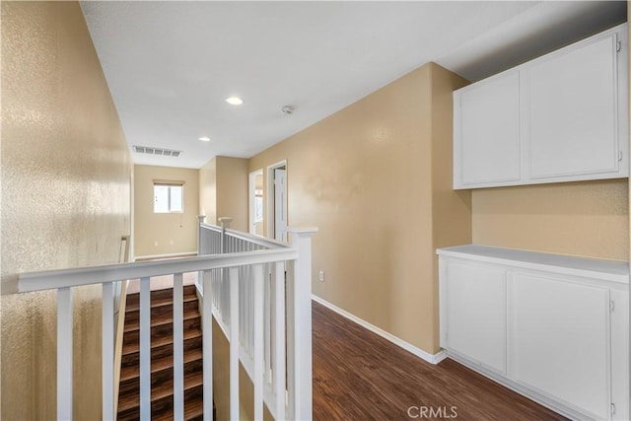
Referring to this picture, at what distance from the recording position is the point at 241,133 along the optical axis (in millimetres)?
4016

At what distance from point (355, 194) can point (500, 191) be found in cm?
135

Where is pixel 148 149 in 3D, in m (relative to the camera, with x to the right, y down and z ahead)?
(-3.27, -1.20, 4.94)

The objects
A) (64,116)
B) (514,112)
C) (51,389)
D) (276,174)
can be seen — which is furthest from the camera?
(276,174)

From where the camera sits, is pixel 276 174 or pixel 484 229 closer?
pixel 484 229

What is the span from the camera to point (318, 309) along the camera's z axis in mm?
3262

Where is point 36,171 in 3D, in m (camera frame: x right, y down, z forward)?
(-1.05, -0.15, 0.95)

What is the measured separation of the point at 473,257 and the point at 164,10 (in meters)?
2.69

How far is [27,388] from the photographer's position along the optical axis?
0.84 metres

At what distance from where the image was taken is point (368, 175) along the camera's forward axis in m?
2.71

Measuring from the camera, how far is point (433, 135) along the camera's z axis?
211 centimetres

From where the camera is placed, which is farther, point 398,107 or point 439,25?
point 398,107

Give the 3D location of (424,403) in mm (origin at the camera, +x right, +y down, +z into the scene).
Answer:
(711, 1262, 1647)

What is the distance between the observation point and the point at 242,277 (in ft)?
7.47

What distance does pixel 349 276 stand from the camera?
9.66 feet

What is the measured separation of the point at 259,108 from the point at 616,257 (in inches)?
133

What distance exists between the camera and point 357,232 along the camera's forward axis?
9.39ft

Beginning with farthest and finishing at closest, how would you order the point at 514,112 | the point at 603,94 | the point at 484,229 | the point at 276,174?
the point at 276,174 > the point at 484,229 > the point at 514,112 > the point at 603,94

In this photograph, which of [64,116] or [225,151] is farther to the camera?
[225,151]

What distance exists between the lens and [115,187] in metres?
2.93

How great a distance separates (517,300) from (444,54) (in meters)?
1.92

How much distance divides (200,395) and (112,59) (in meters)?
3.49

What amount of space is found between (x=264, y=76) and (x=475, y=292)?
2.54 meters
